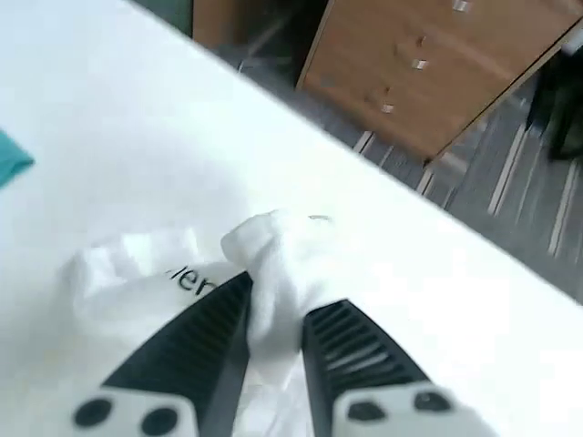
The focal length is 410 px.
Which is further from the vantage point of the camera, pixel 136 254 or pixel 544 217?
pixel 544 217

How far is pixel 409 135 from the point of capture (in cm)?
129.0

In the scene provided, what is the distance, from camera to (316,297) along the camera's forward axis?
0.121 metres

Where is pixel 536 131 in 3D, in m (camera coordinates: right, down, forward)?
(0.899, -0.331, 1.562)

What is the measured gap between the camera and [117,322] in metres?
0.276

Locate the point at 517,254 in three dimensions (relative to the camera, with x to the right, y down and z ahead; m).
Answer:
(0.685, 0.112, 1.295)

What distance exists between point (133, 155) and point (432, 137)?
1083mm

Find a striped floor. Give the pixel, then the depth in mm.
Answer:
[510,209], 1365 mm

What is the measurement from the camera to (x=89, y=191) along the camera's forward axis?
309 mm

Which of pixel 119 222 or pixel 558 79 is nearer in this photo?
pixel 119 222

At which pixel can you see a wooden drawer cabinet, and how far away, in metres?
(429, 65), 1.081 metres

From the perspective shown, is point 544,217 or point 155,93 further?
point 544,217

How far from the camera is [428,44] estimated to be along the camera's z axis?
1.040m

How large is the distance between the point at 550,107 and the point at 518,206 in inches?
21.40

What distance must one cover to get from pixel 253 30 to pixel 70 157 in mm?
1247

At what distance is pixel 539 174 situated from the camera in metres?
1.471

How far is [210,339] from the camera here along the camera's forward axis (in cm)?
9.9

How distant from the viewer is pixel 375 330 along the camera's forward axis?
10.1 cm

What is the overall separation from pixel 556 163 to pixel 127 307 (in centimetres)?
165.2
